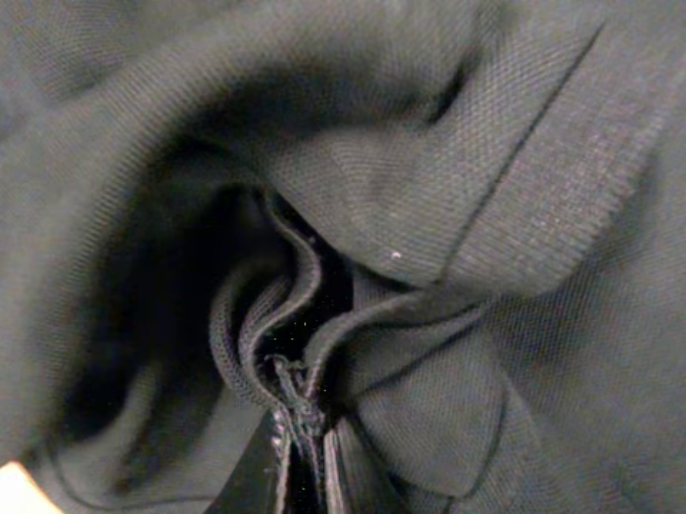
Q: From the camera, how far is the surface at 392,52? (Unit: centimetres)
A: 7.6 cm.
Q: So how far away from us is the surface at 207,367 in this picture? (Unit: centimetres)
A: 11.1 cm.
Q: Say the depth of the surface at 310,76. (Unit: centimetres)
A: 7.5 cm.
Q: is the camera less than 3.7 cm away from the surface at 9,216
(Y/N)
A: N.
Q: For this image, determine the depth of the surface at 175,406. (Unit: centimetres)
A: 11.0 cm.
